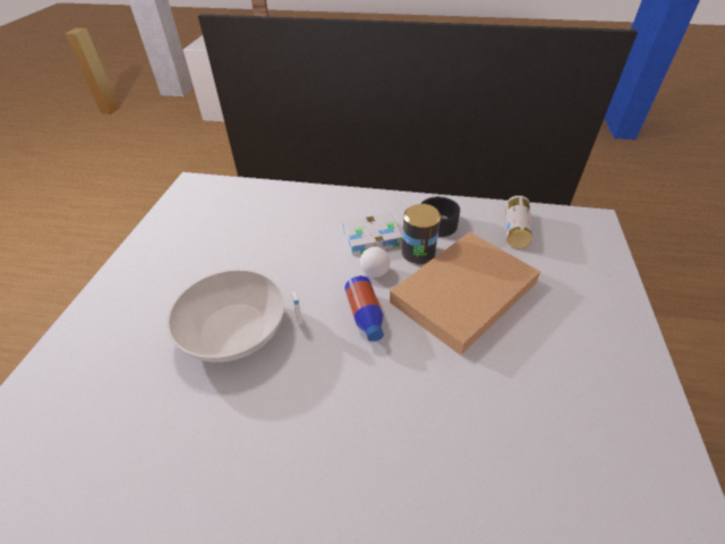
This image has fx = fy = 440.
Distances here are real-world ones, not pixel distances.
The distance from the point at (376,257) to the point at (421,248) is 10.1 centimeters.
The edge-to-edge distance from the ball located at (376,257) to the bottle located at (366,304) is 2.5 centimeters.
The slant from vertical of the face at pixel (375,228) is 90°.
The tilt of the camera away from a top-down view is 45°.
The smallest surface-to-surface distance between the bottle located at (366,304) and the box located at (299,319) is 9.2 centimeters.
